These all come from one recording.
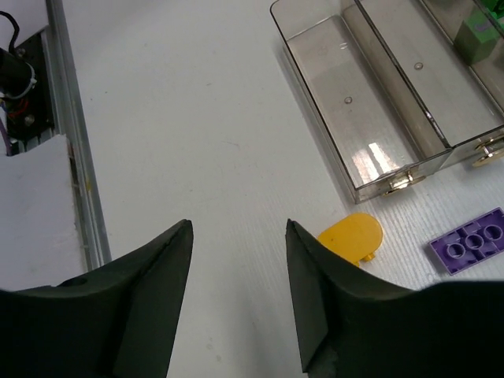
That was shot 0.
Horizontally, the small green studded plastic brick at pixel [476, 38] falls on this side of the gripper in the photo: right
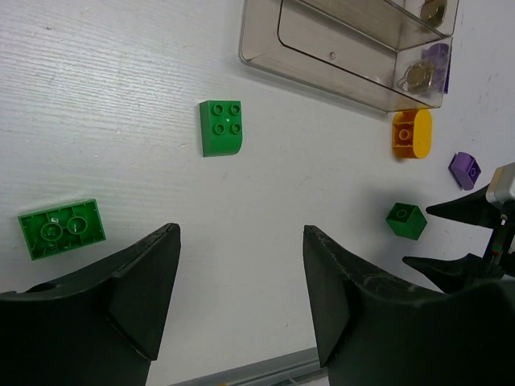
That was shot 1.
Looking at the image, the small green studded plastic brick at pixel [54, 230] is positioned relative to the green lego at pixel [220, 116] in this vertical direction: down.
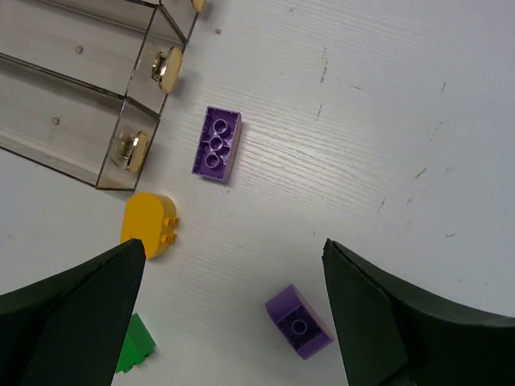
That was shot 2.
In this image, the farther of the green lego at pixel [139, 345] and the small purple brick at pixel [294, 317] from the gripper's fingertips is the green lego.
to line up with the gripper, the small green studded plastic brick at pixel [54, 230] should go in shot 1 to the right.
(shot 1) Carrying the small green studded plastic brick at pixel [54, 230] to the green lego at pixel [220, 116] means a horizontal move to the right in the frame.
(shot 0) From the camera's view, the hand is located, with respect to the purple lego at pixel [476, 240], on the left.
